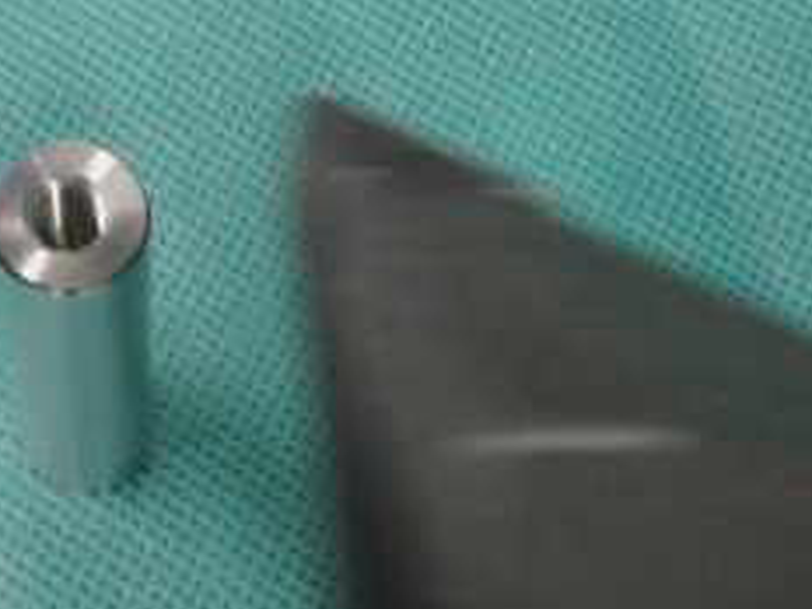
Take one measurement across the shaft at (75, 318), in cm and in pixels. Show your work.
True size ≈ 1.0 cm
Endpoints: (8, 318), (145, 318)
Size in the image = 145 - 8 = 137 px
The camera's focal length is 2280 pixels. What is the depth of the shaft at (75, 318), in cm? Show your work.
Distance = focal length · true size / size in the image = 2280 · 1.0 / 137 = 16.6 cm
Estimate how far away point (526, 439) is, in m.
0.104
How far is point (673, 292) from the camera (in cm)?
11.4
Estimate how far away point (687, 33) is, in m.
0.218
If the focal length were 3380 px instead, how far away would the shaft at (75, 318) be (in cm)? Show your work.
Distance = focal length · true size / size in the image = 3380 · 1.0 / 137 = 24.7 cm
